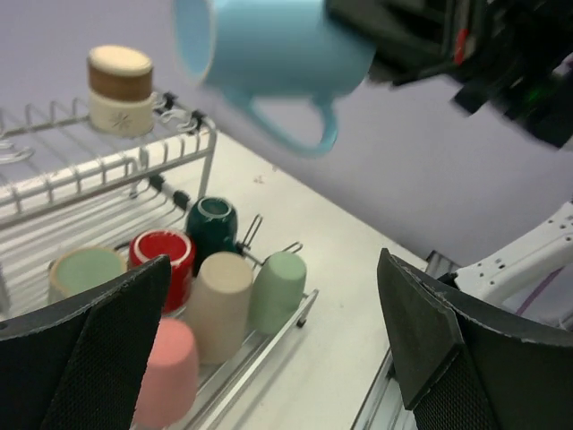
Give me the depth of point (201,219).
0.487 metres
Under 0.3 metres from the camera, point (374,346)?
no
What is the depth value of point (190,309)?
0.415 metres
distance camera point (228,389)
0.464 metres
Work out how far point (432,240) is from the camera's viewpoint.
0.862 metres
How far are point (201,219) and point (228,389) from each other?
0.231 metres
Along the viewing direction, how far away is point (304,206)?
0.841 metres
